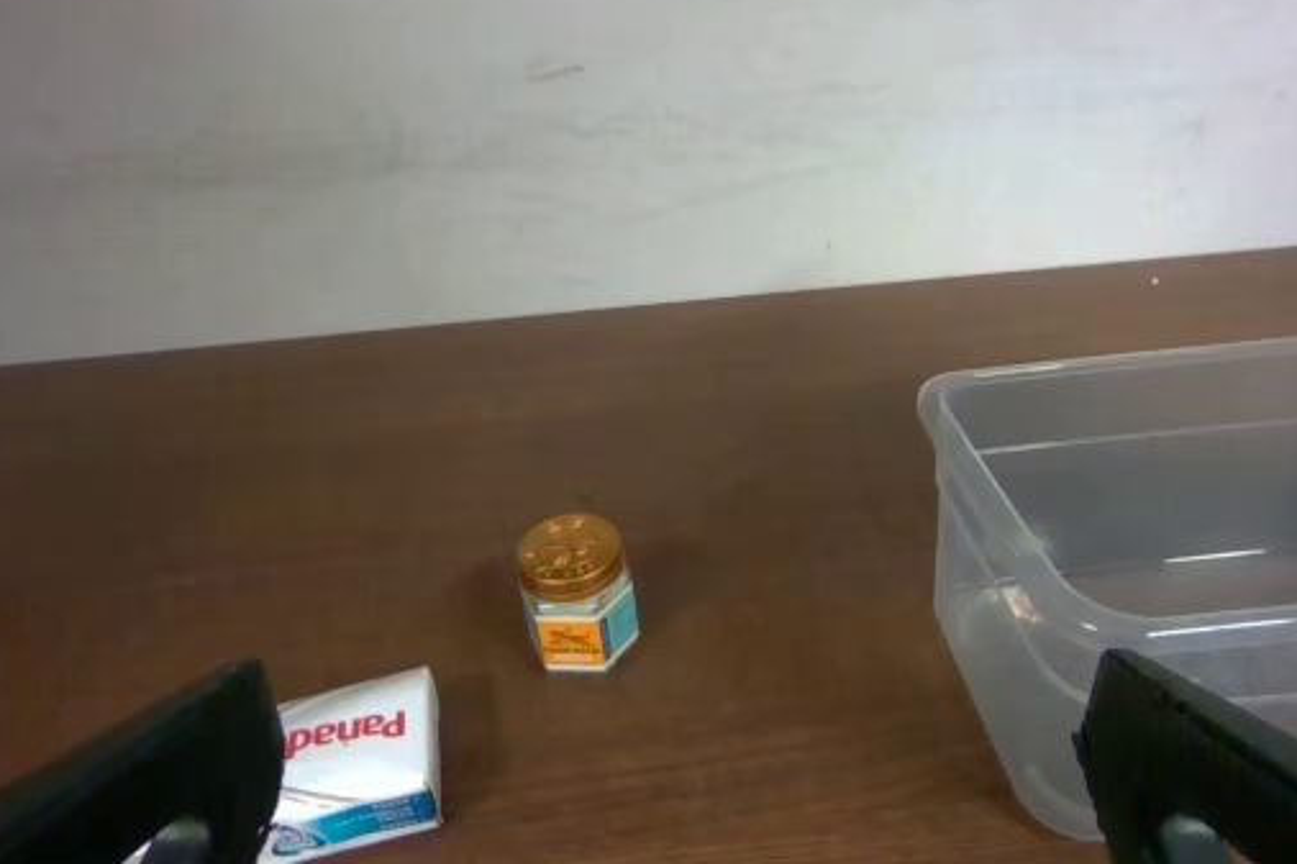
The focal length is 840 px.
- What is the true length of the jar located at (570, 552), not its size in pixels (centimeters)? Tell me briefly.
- Somewhere around 5.9 centimetres.
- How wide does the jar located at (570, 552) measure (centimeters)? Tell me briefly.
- Just about 3.8 centimetres.
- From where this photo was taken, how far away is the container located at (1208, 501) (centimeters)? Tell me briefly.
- Around 32.3 centimetres.
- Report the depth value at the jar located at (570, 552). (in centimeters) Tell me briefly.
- 29.9 centimetres, roughly.
